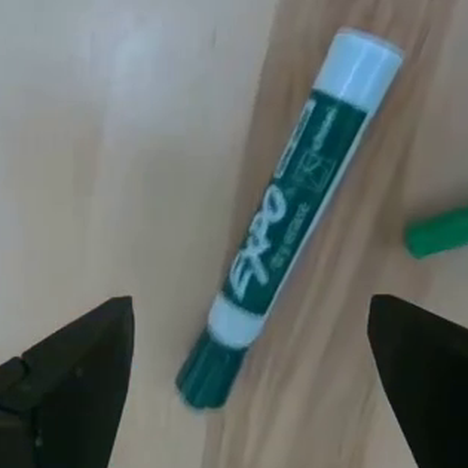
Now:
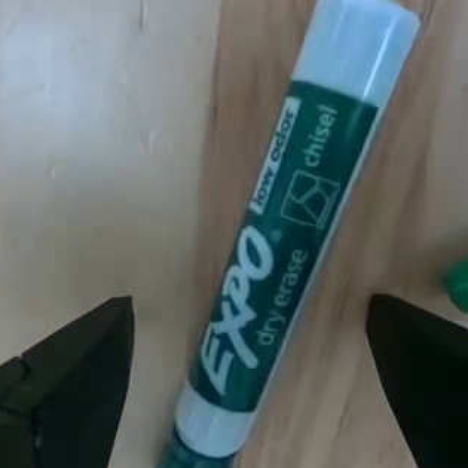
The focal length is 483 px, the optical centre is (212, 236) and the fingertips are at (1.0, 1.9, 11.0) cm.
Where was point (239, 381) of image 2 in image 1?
[255, 292]
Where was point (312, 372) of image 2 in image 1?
[312, 296]
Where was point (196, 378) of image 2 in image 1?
[225, 288]
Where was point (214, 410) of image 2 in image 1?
[235, 312]
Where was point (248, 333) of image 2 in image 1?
[264, 258]
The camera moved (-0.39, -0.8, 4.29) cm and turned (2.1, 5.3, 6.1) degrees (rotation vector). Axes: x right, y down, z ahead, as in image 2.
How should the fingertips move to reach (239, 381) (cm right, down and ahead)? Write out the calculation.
Match in image 1: (255, 292)
Lens distortion: small
Without the rotation = (255, 292) rotated by (-2.1, -5.3, -6.1) degrees = (217, 307)
Disparity in y = 307 - 381 = -74 px
Pixels from centre = 307 - 236 = 71 px
Depth = (focal length × move down - pixels from centre × move ahead) / disparity = (483 × (-0.8) - 71 × 4.29) / (-74) = (-386.4 - 304.59) / (-74) = -690.99 / (-74) = 9.3 cm
Right of the camera = (x - centre x) × depth / focal length = (239 - 212) × 9.3 / 483 = 0.5 cm
Down from the camera = (y - centre y) × depth / focal length = (381 - 236) × 9.3 / 483 = 2.8 cm
From the fingertips = (right, down, depth) - fingertips = (0.5, 2.8, 9.3) - (1.0, 1.9, 11.0) = (-0.5, 0.9, -1.7) cm
Would closing now pinch that exact spot? yes
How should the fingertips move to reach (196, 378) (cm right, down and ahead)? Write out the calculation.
Match in image 1: (225, 288)
Lens distortion: small
Without the rotation = (225, 288) rotated by (-2.1, -5.3, -6.1) degrees = (187, 307)
Disparity in y = 307 - 378 = -71 px
Pixels from centre = 307 - 236 = 71 px
Depth = (focal length × move down - pixels from centre × move ahead) / disparity = (483 × (-0.8) - 71 × 4.29) / (-71) = (-386.4 - 304.59) / (-71) = -690.99 / (-71) = 9.7 cm
Right of the camera = (x - centre x) × depth / focal length = (196 - 212) × 9.7 / 483 = -0.3 cm
Down from the camera = (y - centre y) × depth / focal length = (378 - 236) × 9.7 / 483 = 2.9 cm
From the fingertips = (right, down, depth) - fingertips = (-0.3, 2.9, 9.7) - (1.0, 1.9, 11.0) = (-1.3, 1.0, -1.3) cm
Would closing now pinch that exact spot? yes
